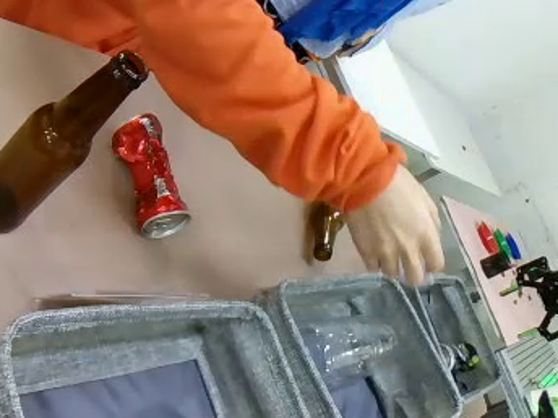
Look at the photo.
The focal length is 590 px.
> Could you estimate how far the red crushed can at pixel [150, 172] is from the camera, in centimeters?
Roughly 58.8 cm from the viewpoint.
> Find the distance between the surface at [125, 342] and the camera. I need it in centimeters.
Close to 49.8 cm.
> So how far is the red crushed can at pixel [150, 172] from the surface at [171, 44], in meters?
0.149 m or so.
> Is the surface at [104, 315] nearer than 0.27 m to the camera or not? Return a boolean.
False
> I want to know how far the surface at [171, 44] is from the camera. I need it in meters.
0.487 m or so.
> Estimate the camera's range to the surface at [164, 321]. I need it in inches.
Somewhere near 19.5 in.
